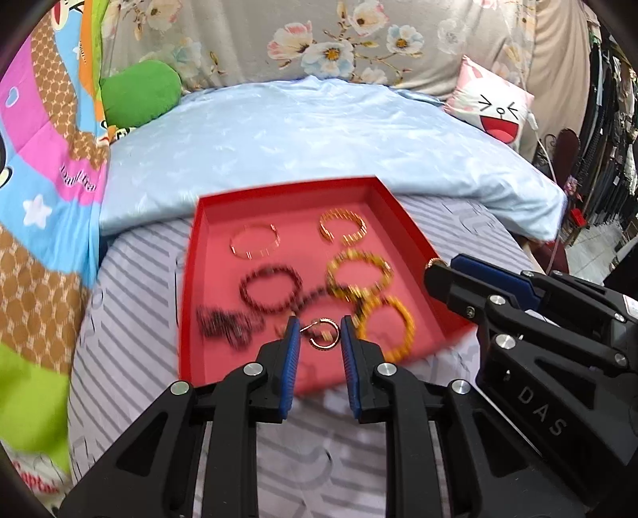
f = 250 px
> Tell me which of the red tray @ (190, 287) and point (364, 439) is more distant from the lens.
the red tray @ (190, 287)
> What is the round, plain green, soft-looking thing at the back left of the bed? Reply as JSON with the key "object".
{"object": "cushion"}
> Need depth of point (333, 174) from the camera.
35.1 centimetres
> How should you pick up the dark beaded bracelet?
Close your jaws gently on one side of the loop and lift slowly so that the beads aren't strained and nothing else is dragged along.
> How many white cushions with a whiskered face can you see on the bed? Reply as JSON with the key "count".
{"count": 1}
